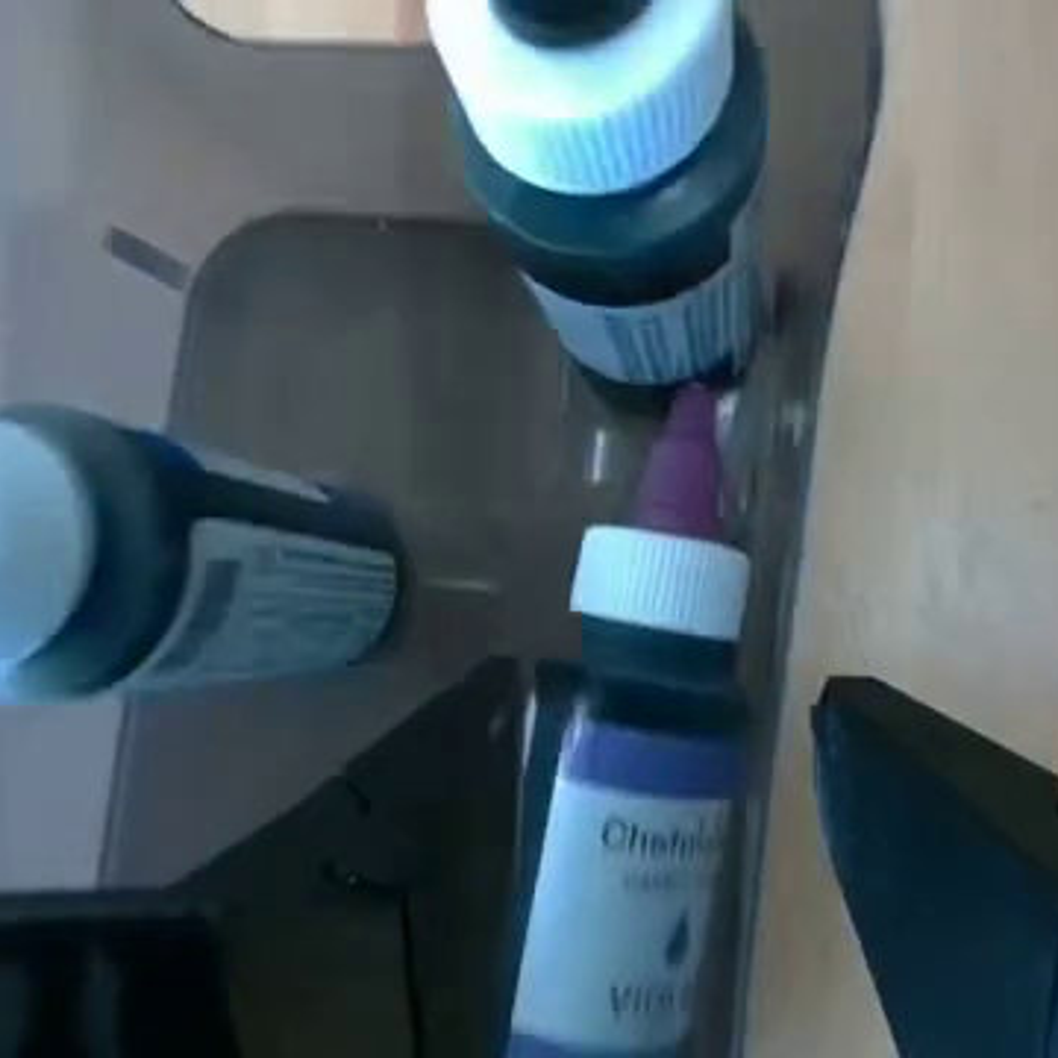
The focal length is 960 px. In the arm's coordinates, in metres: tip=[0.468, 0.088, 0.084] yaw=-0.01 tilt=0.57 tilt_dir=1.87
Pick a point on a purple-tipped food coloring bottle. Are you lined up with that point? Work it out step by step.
Purple-tipped food coloring bottle: at (653, 768)
Spot straight below the gripper: (695, 707)
Error right in the picture ≈ -0.006 m
Error up in the picture ≈ -0.008 m
Picture right, in the arm's axes = (cos(yaw), sin(yaw)) = (cos(-0.01), sin(-0.01)) = (1.000, -0.010)
Picture up, in the arm's axes = (-sin(yaw), cos(yaw)) = (0.010, 1.000)
Move = error right × picture right + error up × picture up = -0.006 × (1.000, -0.010) + (-0.008) × (0.010, 1.000) = (-0.006, -0.008) m
New position = tip + move = (0.468, 0.088) + (-0.006, -0.008) = (0.462, 0.080) m
Distance to move = √((-0.006)² + (-0.008)²) = 0.010 m
Lined up (within 0.02 m)? 0.010 < 0.02, so yes
